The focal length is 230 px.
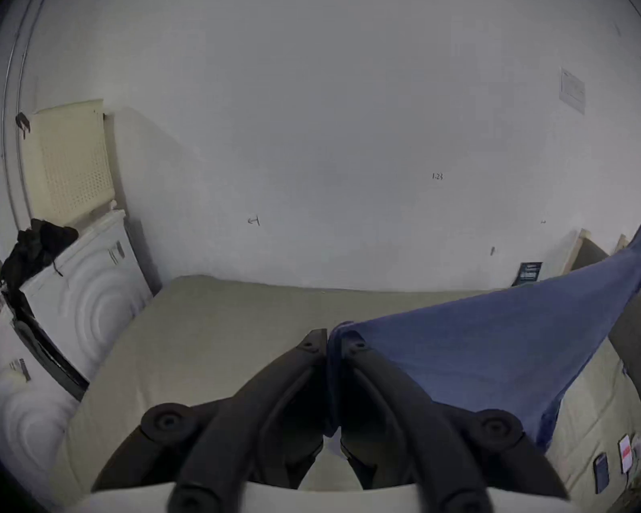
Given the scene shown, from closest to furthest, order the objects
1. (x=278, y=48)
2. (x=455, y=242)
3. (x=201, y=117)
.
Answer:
(x=278, y=48), (x=201, y=117), (x=455, y=242)

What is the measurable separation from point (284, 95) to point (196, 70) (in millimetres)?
352

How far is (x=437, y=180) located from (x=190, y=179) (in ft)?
2.93

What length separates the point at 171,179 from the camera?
757 millimetres

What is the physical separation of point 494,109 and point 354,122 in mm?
497

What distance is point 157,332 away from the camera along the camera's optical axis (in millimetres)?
655

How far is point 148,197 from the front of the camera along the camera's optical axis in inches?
31.76

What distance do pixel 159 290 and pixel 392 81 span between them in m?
1.48

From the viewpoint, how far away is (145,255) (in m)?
0.99

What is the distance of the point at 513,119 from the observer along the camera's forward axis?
500 millimetres

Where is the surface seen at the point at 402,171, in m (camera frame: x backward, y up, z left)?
(-0.669, 0.271, -0.263)

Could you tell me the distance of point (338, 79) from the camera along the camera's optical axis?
0.54 m

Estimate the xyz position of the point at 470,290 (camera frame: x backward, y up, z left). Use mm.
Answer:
(-890, -169, -681)

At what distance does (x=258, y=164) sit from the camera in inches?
27.70

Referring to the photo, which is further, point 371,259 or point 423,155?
point 371,259

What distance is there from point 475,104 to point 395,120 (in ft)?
0.97

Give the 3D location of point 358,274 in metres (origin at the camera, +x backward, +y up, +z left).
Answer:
(-0.893, -0.072, -0.150)

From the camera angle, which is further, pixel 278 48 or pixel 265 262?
pixel 265 262

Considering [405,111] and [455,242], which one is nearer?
[405,111]

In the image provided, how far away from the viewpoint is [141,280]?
0.86 metres

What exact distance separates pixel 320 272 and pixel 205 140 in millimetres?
659

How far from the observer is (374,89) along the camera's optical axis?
54.0cm

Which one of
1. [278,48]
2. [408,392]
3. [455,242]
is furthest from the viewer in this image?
[455,242]
